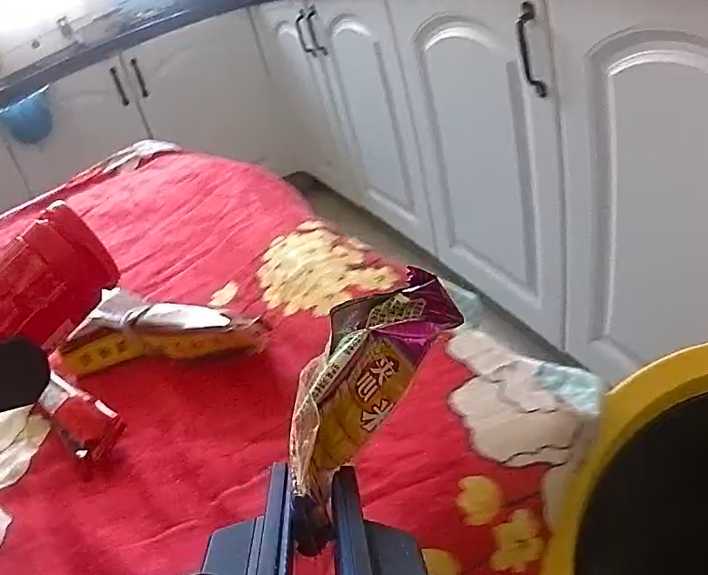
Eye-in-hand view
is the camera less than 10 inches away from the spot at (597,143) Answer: No.
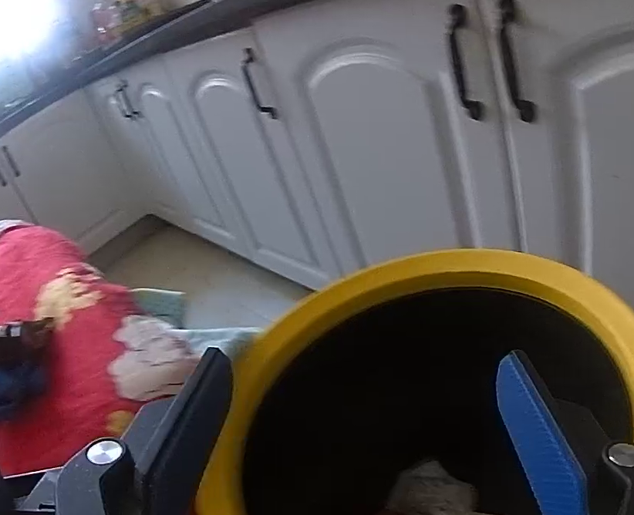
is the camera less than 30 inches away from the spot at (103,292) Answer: Yes.
